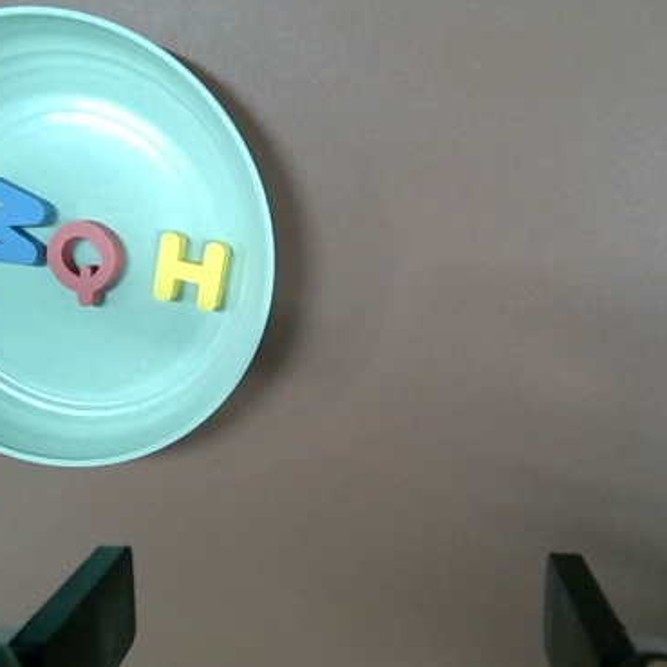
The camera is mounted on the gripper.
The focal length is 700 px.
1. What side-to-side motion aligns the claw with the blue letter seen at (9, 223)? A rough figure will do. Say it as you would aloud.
Left: one hundred sixty-one millimetres
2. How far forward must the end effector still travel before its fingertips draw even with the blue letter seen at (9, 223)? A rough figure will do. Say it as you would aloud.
One hundred sixty-two millimetres
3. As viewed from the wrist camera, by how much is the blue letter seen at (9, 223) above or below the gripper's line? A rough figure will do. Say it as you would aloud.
Up: ninety-four millimetres
